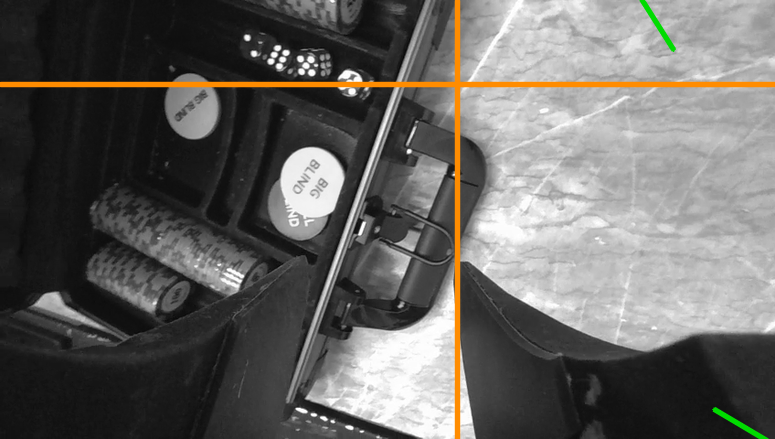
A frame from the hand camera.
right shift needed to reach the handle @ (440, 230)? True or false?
true
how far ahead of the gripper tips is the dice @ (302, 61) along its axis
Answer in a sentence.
Measured along the approach axis, the fingertips are short of the dice @ (302, 61) by 15.4 cm.
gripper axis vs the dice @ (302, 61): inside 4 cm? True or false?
false
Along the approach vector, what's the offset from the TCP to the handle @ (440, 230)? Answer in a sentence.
Looking down the gripper's axis, the fingertips are behind the handle @ (440, 230) by 7.0 cm.
